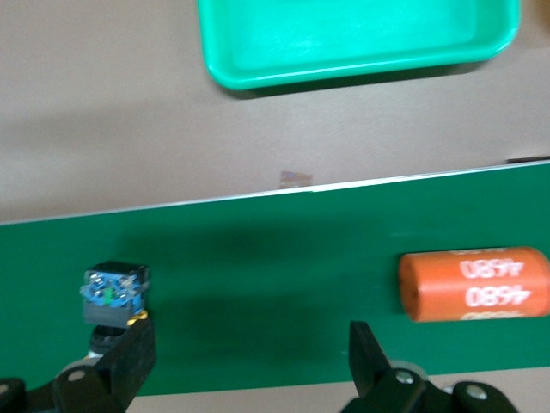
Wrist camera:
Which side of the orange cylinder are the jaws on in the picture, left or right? left
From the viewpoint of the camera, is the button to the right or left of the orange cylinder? left
